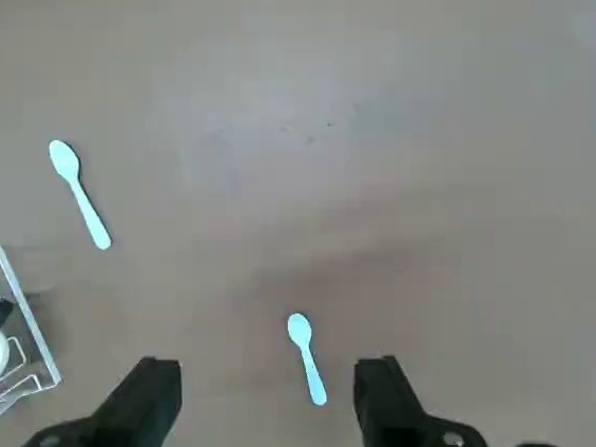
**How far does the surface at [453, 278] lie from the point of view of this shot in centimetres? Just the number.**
58.4

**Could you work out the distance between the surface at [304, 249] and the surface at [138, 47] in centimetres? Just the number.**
34.4

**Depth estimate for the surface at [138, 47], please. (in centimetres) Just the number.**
53.3

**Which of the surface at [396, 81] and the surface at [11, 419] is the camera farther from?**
surface at [11, 419]

